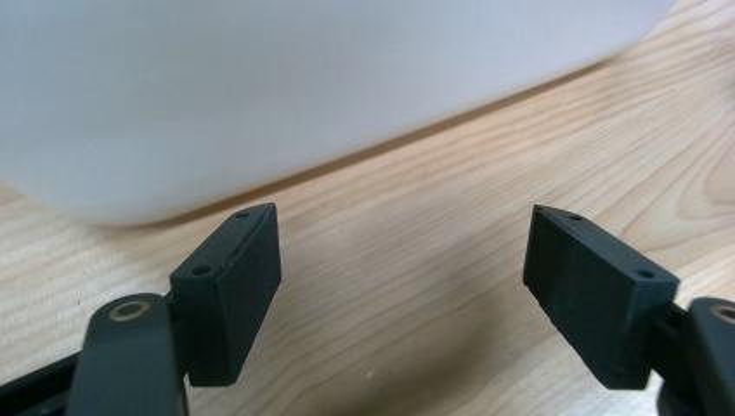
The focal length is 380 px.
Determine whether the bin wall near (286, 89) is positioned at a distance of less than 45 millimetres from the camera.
no
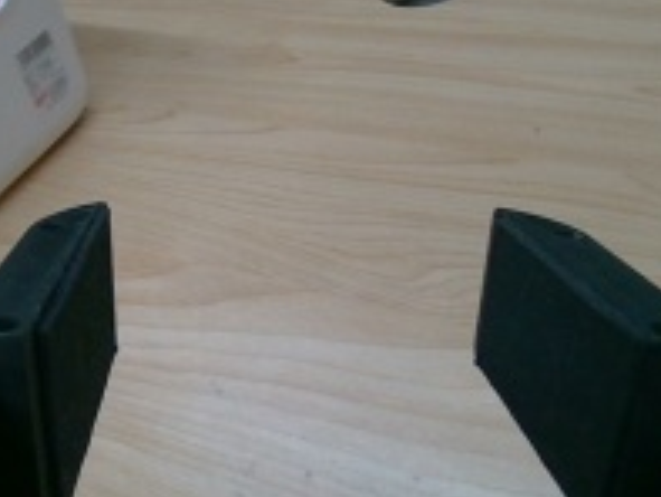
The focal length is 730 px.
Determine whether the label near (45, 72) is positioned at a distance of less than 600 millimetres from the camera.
yes
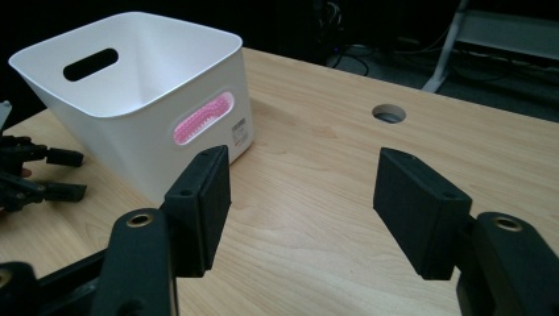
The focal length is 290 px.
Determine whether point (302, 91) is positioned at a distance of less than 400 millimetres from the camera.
no
